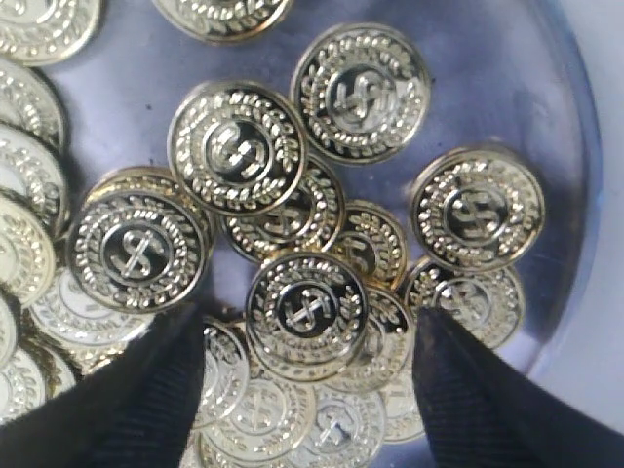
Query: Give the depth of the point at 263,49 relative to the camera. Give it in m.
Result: around 0.112 m
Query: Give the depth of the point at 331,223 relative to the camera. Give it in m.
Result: around 0.127 m
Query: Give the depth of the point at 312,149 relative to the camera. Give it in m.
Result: around 0.122 m
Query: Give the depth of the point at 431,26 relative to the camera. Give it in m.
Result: around 0.114 m
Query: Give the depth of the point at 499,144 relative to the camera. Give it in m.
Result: around 0.125 m
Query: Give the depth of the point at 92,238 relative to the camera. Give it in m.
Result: around 0.120 m
